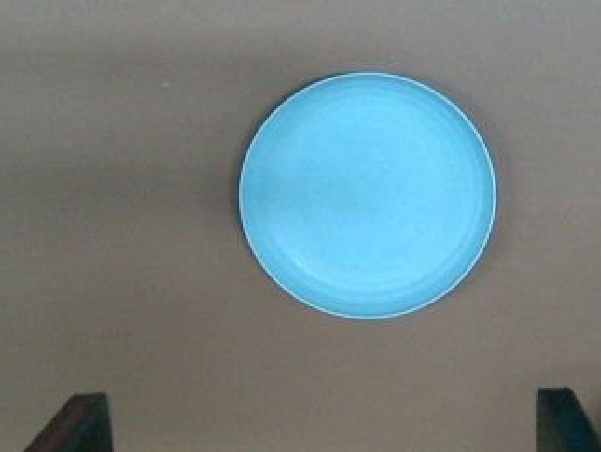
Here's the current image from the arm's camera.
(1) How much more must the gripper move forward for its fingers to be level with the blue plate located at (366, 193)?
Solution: Around 41.4 cm to go.
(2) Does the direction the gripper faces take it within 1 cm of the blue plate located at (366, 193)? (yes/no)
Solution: no
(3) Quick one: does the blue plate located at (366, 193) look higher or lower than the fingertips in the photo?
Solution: In the photo, the blue plate located at (366, 193) appears higher than the fingertips.
